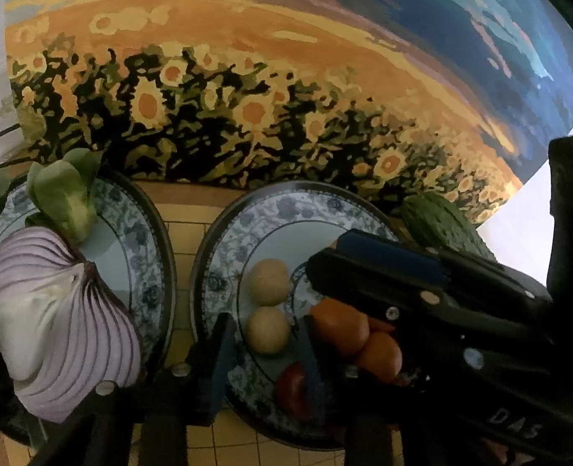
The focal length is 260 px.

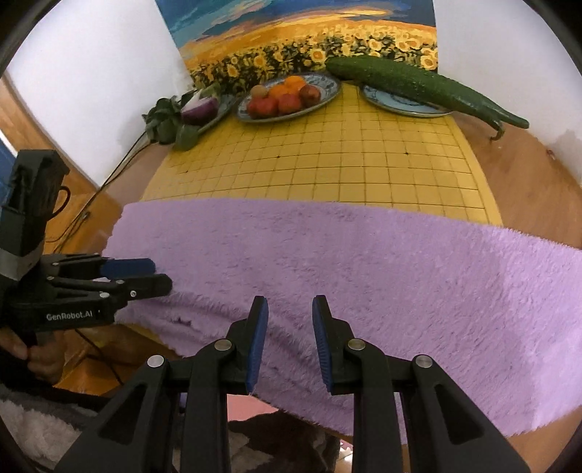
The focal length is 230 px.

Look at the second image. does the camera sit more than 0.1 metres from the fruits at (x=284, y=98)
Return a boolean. True
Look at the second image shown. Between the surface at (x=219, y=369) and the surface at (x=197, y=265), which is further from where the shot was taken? It would be the surface at (x=197, y=265).
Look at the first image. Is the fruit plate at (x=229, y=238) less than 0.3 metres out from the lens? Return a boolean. True
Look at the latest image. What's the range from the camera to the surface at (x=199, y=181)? Around 0.268 metres.
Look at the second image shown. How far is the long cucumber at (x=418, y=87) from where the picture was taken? Close to 0.205 metres.
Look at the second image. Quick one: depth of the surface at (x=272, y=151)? I'd estimate 0.256 metres.
